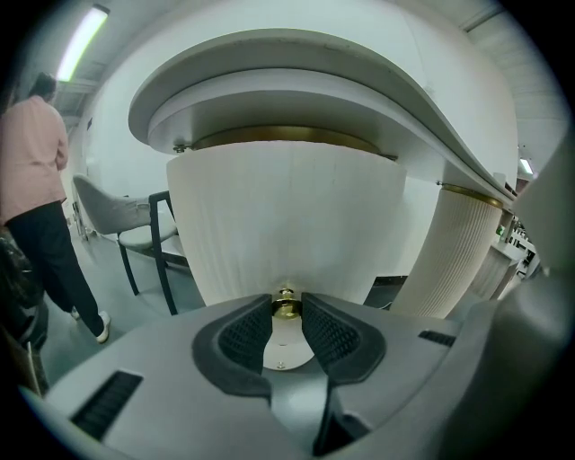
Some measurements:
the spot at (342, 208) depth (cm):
9.2
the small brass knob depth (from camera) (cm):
10.0
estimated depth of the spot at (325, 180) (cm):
8.3
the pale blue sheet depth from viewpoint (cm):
not in frame
